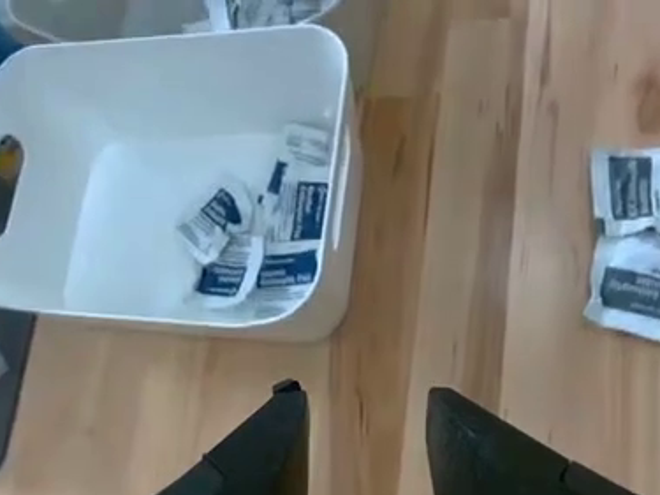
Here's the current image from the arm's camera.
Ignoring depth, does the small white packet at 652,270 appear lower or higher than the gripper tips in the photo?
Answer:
higher
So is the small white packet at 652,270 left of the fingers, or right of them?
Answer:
right
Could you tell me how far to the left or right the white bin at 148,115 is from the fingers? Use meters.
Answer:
0.116 to the left
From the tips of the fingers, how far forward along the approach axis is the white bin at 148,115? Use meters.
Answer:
0.261
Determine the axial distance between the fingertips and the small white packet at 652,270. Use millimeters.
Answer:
163
